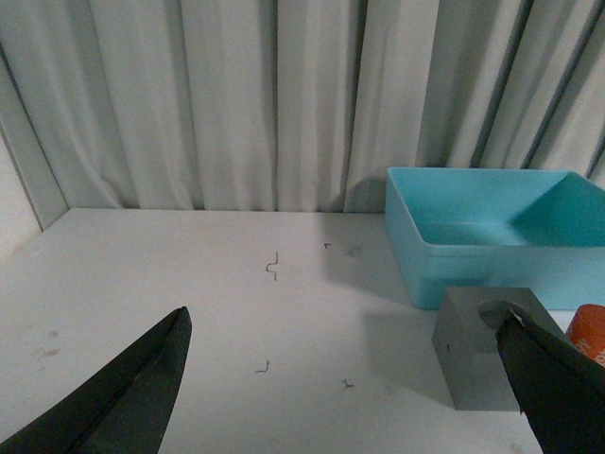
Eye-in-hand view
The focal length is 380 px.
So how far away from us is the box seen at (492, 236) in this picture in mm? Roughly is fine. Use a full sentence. The box seen at (492, 236) appears at a camera distance of 629 mm.
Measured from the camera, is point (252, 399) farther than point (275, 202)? no
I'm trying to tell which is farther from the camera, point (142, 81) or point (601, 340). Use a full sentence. Of point (142, 81) and point (601, 340), the more distant from the viewpoint is point (142, 81).
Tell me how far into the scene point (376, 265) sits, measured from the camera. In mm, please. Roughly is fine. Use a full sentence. In this image, the depth of point (376, 265) is roughly 560 mm.
